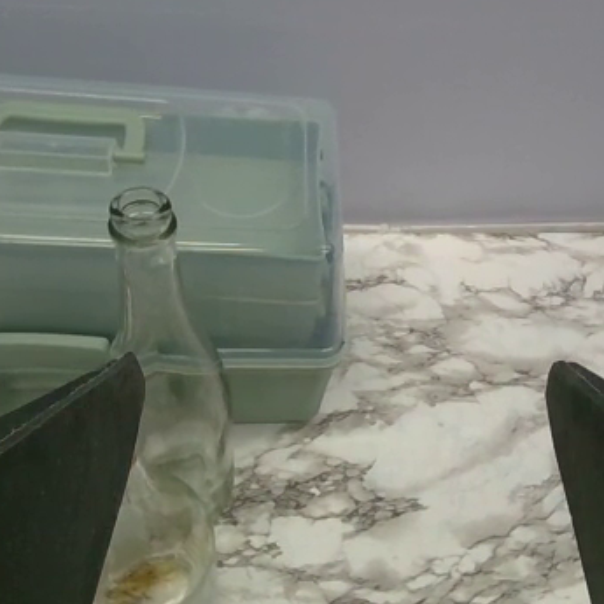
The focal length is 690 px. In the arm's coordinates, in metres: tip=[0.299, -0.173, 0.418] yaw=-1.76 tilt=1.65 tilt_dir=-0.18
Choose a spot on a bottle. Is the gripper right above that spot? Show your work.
Bottle: at (184, 421)
Spot straight below the gripper: below the picture
Error right in the picture ≈ -0.074 m
Error up in the picture ≈ 0.152 m
Picture right, in the arm's axes = (cos(yaw), sin(yaw)) = (cos(-1.76), sin(-1.76)) = (-0.188, -0.982)
Picture up, in the arm's axes = (-sin(yaw), cos(yaw)) = (0.982, -0.188)
Move = error right * picture right + error up * picture up = -0.074 * (-0.188, -0.982) + 0.152 * (0.982, -0.188) = (0.163, 0.044) m
Target = tip + move = (0.299, -0.173) + (0.163, 0.044) = (0.462, -0.129) m
Length of the move = sqrt(0.163^2 + 0.044^2) = 0.169 m
Lined up (within 0.02 m)? 0.169 >= 0.02, so no
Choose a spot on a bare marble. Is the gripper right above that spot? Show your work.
Bare marble: at (398, 543)
Spot straight below the gripper: below the picture
Error right in the picture ≈ 0.088 m
Error up in the picture ≈ 0.144 m
Picture right, in the arm's axes = (cos(yaw), sin(yaw)) = (cos(-1.76), sin(-1.76)) = (-0.188, -0.982)
Picture up, in the arm's axes = (-sin(yaw), cos(yaw)) = (0.982, -0.188)
Move = error right * picture right + error up * picture up = 0.088 * (-0.188, -0.982) + 0.144 * (0.982, -0.188) = (0.125, -0.113) m
Target = tip + move = (0.299, -0.173) + (0.125, -0.113) = (0.424, -0.286) m
Length of the move = sqrt(0.125^2 + (-0.113)^2) = 0.169 m
Lined up (within 0.02 m)? 0.169 >= 0.02, so no
